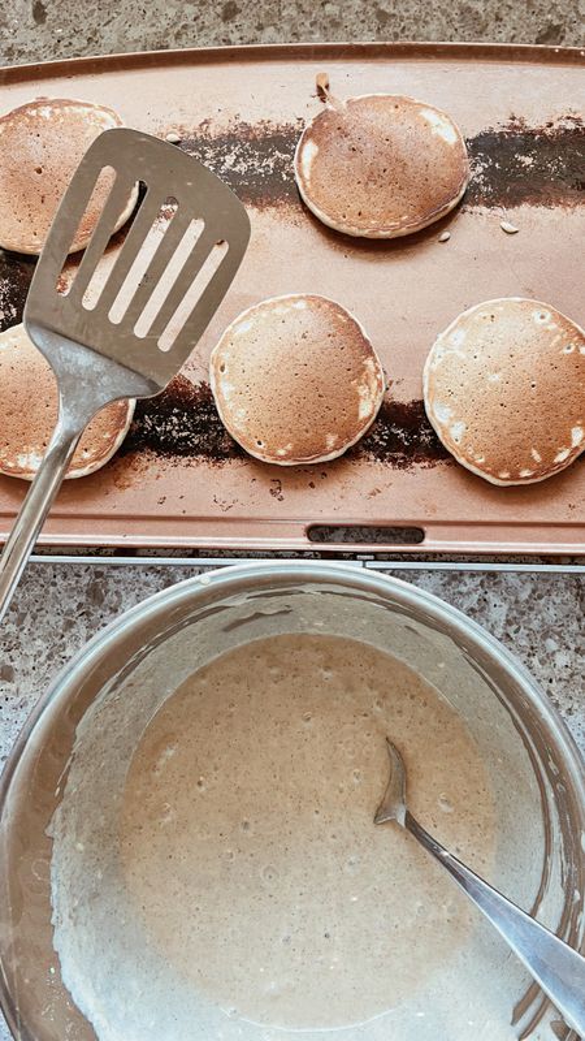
the pancake at (297, 380) z distance from camera: 767 mm
the spatula slot at (89, 223) camera distance: 789 mm
the pancake batter z-depth: 668 mm
the spot at pixel (90, 776) depth: 668 mm
distance from camera to the spot at pixel (321, 319): 768 mm
the spot at pixel (293, 629) camera depth: 675 mm
estimated depth of the spot at pixel (196, 514): 764 mm
d(the pancake batter at (302, 834), the spatula slot at (89, 223)): 339 mm
